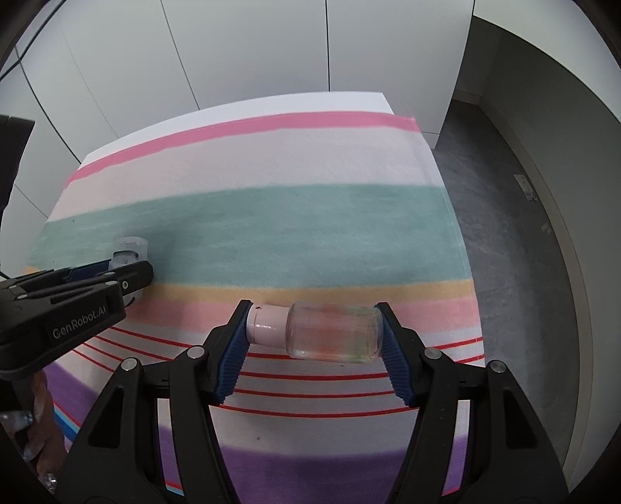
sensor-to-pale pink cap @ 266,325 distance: 100mm
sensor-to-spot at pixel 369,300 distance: 143mm
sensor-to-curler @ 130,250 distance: 144mm
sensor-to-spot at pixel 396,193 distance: 181mm
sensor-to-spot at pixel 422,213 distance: 171mm
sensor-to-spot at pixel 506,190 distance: 741mm
